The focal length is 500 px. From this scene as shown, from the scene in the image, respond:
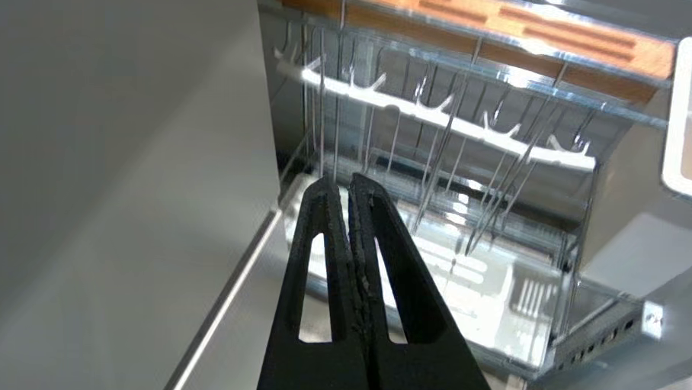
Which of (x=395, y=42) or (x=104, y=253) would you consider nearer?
(x=104, y=253)

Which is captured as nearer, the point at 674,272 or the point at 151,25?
the point at 151,25

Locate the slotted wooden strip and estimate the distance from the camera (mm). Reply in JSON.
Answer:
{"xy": [476, 21], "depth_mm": 445}

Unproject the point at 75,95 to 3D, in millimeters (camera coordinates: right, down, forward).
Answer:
(-114, -42, 197)

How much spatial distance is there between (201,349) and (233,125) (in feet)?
0.705

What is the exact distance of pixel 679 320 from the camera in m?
0.478

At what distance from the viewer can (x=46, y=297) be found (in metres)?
0.222

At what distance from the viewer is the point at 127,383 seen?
0.326 m

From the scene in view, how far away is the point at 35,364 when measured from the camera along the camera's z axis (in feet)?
0.754

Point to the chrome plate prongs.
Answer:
(434, 174)

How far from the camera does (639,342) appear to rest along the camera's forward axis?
51.8cm

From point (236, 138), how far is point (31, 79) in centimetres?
18.2

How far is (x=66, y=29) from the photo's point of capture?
183 millimetres

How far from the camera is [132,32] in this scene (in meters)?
0.217

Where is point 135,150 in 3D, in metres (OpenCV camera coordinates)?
(-0.110, -0.023, 0.247)

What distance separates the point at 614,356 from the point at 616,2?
0.394m

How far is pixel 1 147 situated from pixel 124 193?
81 mm

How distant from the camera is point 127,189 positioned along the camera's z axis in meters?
0.252
